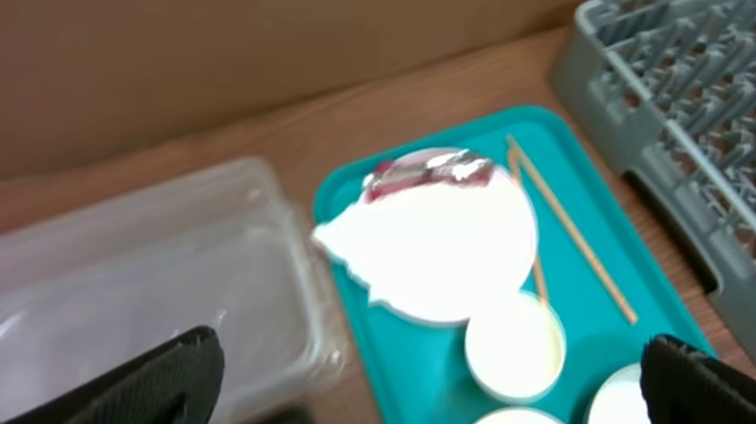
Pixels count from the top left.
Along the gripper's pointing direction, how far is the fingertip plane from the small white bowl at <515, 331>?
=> about 7.7 in
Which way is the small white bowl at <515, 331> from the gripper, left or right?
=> right
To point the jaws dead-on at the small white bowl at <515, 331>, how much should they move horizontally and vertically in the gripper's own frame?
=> right by 2.6 in / down by 7.0 in
